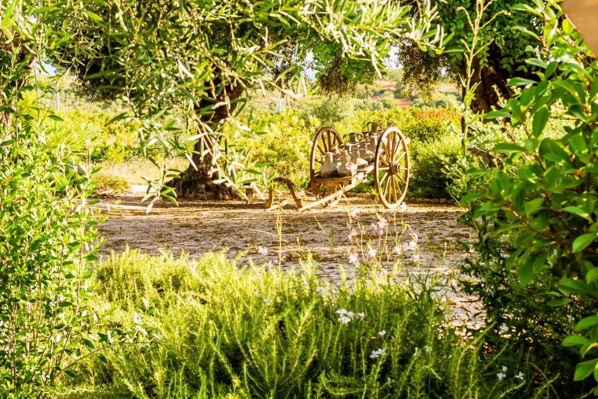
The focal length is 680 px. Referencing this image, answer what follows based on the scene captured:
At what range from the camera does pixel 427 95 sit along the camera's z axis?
1666 cm

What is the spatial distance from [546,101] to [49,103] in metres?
2.30

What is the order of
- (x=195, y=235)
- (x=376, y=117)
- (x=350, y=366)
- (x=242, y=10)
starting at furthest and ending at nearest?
(x=376, y=117), (x=195, y=235), (x=350, y=366), (x=242, y=10)

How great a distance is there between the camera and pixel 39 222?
120 inches

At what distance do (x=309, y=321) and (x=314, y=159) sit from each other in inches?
379

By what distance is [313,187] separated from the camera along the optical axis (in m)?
11.5

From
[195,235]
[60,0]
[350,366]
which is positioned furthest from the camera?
[195,235]

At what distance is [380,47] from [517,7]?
46 centimetres

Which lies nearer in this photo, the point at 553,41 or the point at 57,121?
the point at 553,41

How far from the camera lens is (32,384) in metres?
3.19

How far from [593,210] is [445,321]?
1.46 meters

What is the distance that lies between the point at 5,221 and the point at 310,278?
1.50 metres

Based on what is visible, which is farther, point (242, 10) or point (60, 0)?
point (242, 10)

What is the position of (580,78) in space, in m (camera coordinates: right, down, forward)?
(0.87, -0.37, 2.07)

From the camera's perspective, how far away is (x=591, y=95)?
76.3 inches

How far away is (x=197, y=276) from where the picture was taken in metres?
4.71

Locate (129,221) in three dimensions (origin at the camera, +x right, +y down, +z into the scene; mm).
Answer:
(-2784, 359, 11155)

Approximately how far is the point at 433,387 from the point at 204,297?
155 centimetres

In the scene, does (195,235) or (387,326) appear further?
(195,235)

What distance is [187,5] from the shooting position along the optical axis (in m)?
2.12

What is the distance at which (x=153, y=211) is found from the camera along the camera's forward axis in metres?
12.2

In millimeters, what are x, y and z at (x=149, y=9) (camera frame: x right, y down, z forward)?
(-495, -628, 2221)

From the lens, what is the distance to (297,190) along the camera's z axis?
13588 millimetres
